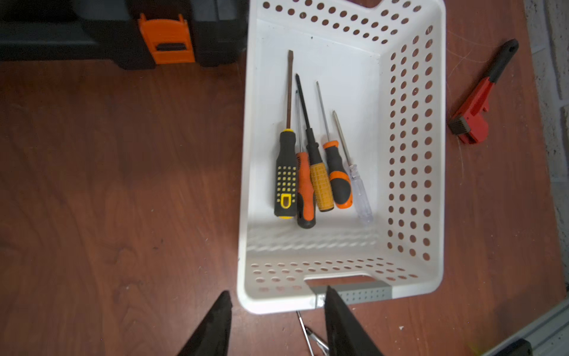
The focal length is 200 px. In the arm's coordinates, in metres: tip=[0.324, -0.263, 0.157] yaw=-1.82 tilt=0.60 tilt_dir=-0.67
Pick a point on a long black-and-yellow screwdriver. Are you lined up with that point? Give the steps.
Long black-and-yellow screwdriver: at (319, 176)
Where the gripper would land if it went straight down: (244, 238)
Offset right in the image ≈ 0.084 m
Offset up in the image ≈ 0.068 m
Image right, in the arm's axes = (cos(yaw), sin(yaw)) = (cos(-1.82), sin(-1.82)) = (-0.247, -0.969)
Image up, in the arm's axes = (-sin(yaw), cos(yaw)) = (0.969, -0.247)
Move = offset right * image right + offset up * image up = 0.084 * (-0.247, -0.969) + 0.068 * (0.969, -0.247) = (0.045, -0.098) m
New position = tip + move = (0.324, -0.263) + (0.045, -0.098) = (0.369, -0.361) m
Distance to move = sqrt(0.045^2 + (-0.098)^2) = 0.108 m
Lined up (within 0.02 m)? 0.108 >= 0.02, so no
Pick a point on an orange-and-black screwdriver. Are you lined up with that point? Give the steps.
Orange-and-black screwdriver: at (307, 198)
Where the gripper would land if it went straight down: (244, 238)
Offset right in the image ≈ 0.067 m
Offset up in the image ≈ 0.043 m
Image right, in the arm's axes = (cos(yaw), sin(yaw)) = (cos(-1.82), sin(-1.82)) = (-0.247, -0.969)
Image up, in the arm's axes = (-sin(yaw), cos(yaw)) = (0.969, -0.247)
Move = offset right * image right + offset up * image up = 0.067 * (-0.247, -0.969) + 0.043 * (0.969, -0.247) = (0.025, -0.076) m
New position = tip + move = (0.324, -0.263) + (0.025, -0.076) = (0.349, -0.339) m
Distance to move = sqrt(0.025^2 + (-0.076)^2) = 0.080 m
Lined up (within 0.02 m)? 0.080 >= 0.02, so no
